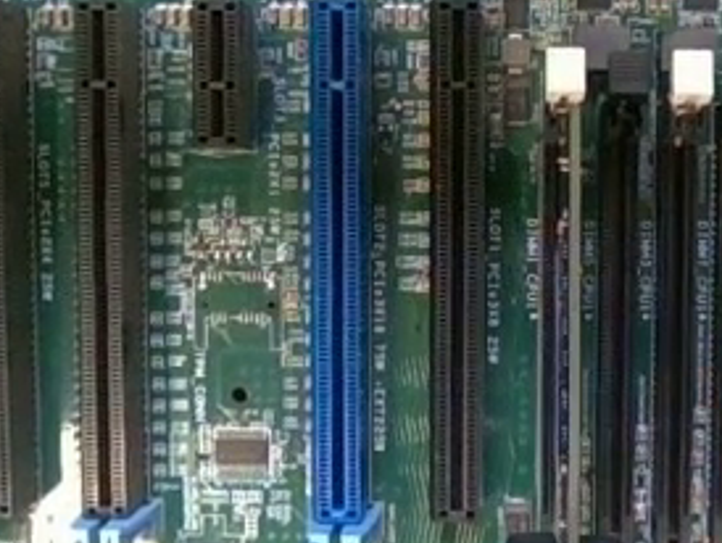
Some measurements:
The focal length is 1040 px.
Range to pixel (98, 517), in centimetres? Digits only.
18.9

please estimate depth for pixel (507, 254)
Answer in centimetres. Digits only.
18.4

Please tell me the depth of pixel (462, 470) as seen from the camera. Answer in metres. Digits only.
0.182

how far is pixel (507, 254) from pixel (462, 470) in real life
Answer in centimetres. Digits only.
3.9

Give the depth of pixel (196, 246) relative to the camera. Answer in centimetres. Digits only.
19.2

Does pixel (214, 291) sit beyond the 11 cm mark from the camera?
yes

